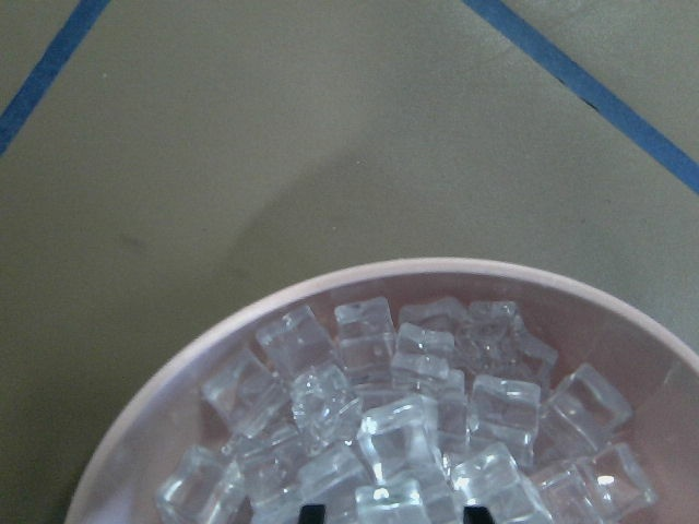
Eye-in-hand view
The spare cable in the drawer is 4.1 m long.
Tell me the distance from the camera to the spot at column 73, row 433. Answer in centimetres. Round it.
Answer:
23 cm
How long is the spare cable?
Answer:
The spare cable is 4.1 m long.
Ranking the ice located at column 393, row 427 and the spot at column 372, row 249 by distance from the camera, which comes out farther?
Answer:
The spot at column 372, row 249
Estimate, in the real 3D scene, the distance from the spot at column 452, row 374 to the ice located at column 393, row 427. Answer in centimetres. Round it.
Answer:
3 cm
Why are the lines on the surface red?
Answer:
They aren't red; they're blue.
Which has the lower depth value, the spot at column 452, row 374 or the spot at column 16, row 192?
Answer:
The spot at column 452, row 374
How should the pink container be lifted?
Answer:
Keep it level to avoid spilling.
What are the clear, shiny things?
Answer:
They are transparent cube-shaped pieces, like ice cubes.
